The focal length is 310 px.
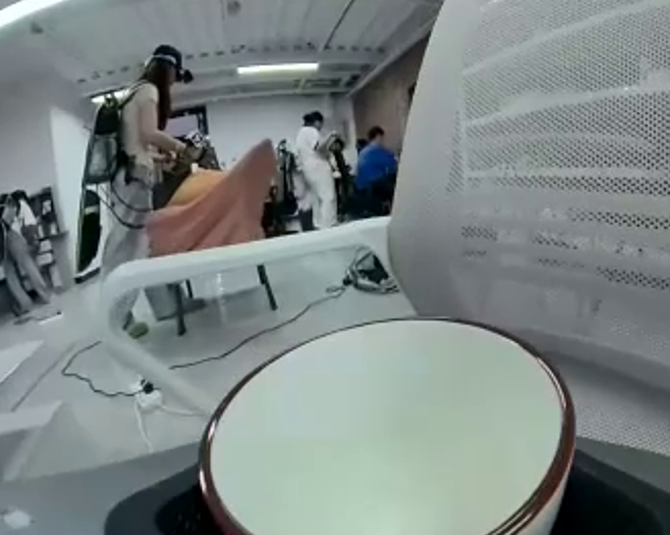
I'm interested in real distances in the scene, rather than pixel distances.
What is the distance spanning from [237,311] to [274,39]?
4275 mm

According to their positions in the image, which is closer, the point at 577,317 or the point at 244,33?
the point at 577,317

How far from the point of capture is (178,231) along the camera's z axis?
144.6cm

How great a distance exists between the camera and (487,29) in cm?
23.3

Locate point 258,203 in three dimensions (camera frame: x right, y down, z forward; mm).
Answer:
(-414, -343, 1666)

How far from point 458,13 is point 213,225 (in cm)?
143.5

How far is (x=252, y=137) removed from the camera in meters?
5.53

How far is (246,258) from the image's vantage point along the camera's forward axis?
26.8 cm

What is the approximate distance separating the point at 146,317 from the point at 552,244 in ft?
7.11

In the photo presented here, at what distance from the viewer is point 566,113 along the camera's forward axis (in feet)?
0.59

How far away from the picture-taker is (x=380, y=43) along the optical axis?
14.542 feet

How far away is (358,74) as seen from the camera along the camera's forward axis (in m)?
5.35

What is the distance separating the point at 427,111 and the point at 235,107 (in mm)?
6180

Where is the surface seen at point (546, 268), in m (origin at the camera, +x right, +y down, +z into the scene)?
(0.170, -0.001, 0.213)

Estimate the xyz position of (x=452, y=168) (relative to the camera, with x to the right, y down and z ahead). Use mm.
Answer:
(105, -93, 263)

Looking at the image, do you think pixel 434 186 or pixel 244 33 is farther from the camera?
pixel 244 33

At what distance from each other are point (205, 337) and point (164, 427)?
2.002ft

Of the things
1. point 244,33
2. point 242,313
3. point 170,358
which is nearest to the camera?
point 170,358

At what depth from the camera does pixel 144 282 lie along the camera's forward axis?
0.753 feet

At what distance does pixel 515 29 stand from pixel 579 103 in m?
0.10

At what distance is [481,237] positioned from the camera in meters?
0.25

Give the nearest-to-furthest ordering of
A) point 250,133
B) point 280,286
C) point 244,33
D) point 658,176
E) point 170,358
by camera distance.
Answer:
point 658,176, point 170,358, point 280,286, point 244,33, point 250,133

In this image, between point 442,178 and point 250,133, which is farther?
point 250,133
